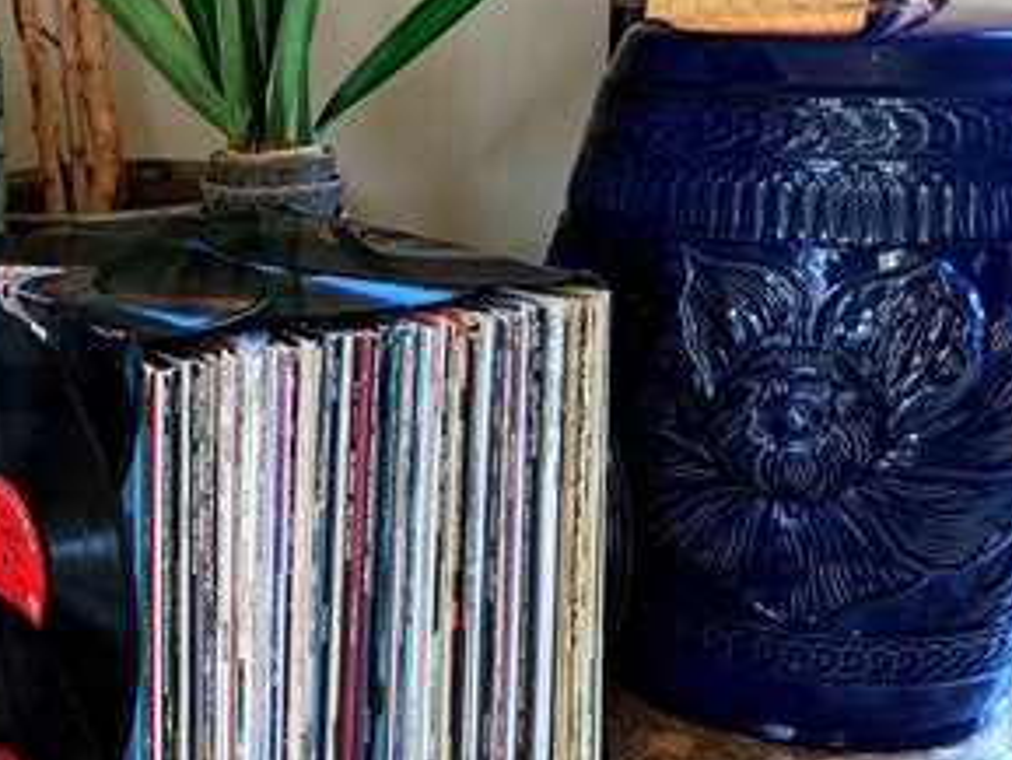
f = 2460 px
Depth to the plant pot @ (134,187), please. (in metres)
2.0 metres.
